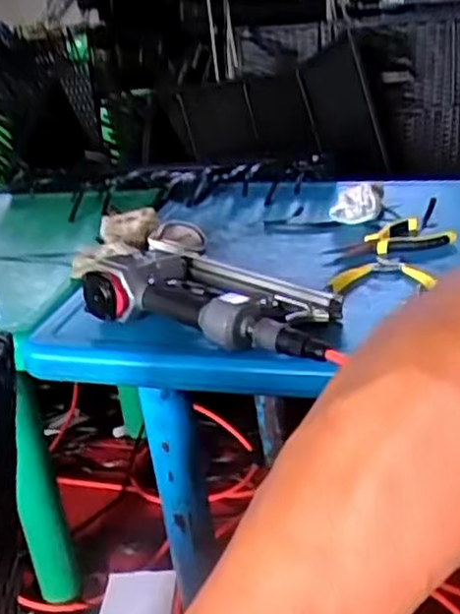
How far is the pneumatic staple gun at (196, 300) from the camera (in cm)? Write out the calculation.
Opposite edges: (81, 291), (345, 356)
Physical span ≈ 28.4 cm
Span in pixels = √((345 − 81)² + (356 − 291)²) = 272 px
Focal length ≈ 730 px
Distance from the camera = focal length × physical span / span in pixels = 730 × 28.4 / 272 = 76.2 cm
